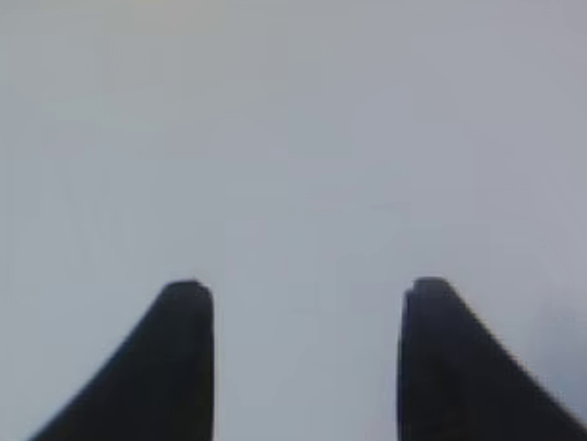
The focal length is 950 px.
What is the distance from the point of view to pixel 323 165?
423 millimetres

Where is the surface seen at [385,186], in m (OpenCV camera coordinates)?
(0.040, -0.015, 0.419)

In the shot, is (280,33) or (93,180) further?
(280,33)

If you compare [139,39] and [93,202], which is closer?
[93,202]

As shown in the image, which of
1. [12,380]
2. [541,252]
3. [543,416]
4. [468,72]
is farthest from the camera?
[468,72]

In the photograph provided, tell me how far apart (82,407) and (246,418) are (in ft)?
0.920

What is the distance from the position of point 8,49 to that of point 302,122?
5.78 inches

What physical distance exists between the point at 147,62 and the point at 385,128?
11.8 centimetres

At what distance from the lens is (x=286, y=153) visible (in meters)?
0.425

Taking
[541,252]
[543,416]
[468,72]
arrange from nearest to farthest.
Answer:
[543,416], [541,252], [468,72]

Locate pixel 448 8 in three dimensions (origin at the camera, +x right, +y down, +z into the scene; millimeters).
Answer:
(79, -107, 474)

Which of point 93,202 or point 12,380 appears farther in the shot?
point 93,202

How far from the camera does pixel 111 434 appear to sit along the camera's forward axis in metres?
0.086

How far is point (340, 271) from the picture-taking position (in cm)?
39.7

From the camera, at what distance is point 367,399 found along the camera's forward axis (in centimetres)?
37.1

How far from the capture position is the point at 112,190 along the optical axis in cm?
41.2

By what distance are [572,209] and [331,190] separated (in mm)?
105

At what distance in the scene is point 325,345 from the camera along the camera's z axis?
15.00 inches

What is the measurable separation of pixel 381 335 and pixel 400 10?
0.578 ft

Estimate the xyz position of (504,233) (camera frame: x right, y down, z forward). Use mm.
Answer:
(90, 5, 409)

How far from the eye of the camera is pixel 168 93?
441mm

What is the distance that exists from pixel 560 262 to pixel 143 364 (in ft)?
1.087

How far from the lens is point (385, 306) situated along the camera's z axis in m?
0.390
